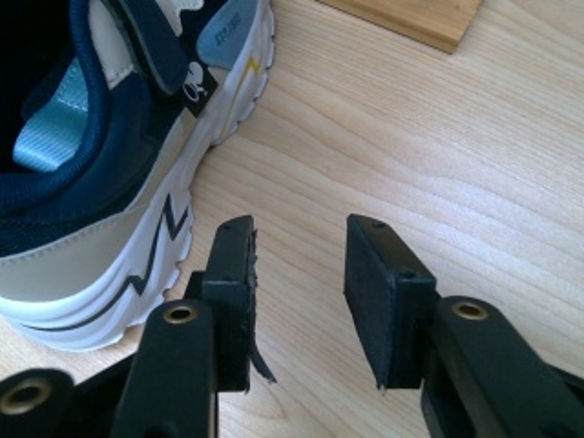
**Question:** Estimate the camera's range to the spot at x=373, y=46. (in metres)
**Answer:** 0.209 meters

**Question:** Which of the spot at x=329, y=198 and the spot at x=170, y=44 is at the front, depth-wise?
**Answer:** The spot at x=170, y=44

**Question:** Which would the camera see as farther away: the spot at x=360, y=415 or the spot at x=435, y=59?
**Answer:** The spot at x=435, y=59

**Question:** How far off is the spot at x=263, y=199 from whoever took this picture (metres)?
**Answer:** 0.189 meters

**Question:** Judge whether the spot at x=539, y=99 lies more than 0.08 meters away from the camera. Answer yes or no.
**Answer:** Yes

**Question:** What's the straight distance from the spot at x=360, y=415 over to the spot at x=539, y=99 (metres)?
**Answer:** 0.166 meters

